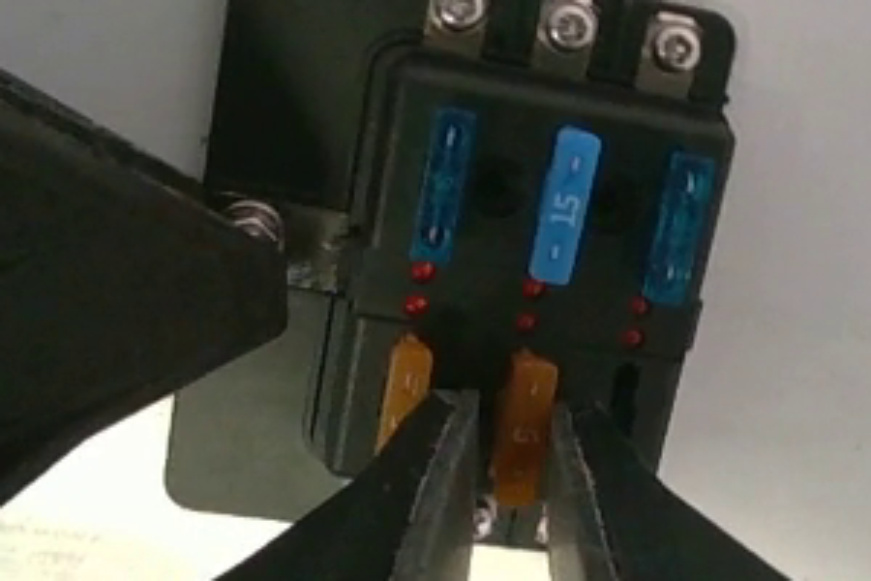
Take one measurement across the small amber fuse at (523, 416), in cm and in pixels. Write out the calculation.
Actual size ≈ 2.2 cm
Opposite edges: (510, 507), (533, 355)
Apparent size = √((533 - 510)² + (507 - 355)²) = 154 px
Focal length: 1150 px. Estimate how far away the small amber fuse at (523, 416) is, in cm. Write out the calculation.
Distance from the camera = focal length · actual size / apparent size = 1150 · 2.2 / 154 = 16.4 cm
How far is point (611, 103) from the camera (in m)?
0.15
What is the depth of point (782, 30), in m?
0.17
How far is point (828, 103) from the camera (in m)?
0.17
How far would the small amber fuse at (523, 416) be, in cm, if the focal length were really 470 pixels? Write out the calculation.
Distance from the camera = focal length · actual size / apparent size = 470 · 2.2 / 154 = 6.7 cm
